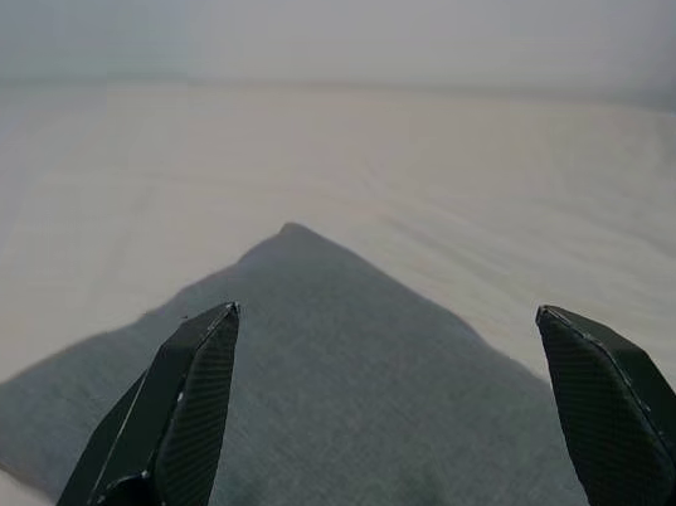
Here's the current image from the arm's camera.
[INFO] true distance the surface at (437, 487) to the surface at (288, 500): 0.069 m
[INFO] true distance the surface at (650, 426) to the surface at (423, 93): 0.867 m
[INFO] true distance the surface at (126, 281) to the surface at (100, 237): 0.082 m
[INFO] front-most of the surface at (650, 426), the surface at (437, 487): The surface at (650, 426)
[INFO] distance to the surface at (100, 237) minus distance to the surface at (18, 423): 0.257 m
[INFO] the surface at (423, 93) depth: 0.879 m
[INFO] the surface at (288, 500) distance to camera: 0.230 m
